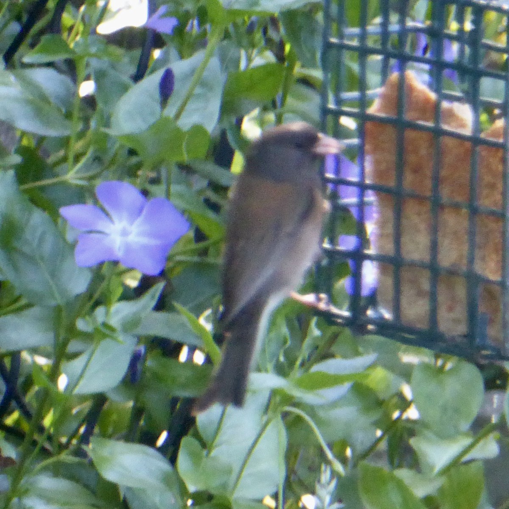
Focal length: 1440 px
### What's the depth of the bird at (266, 244) in this frame?
~65.7 centimetres.

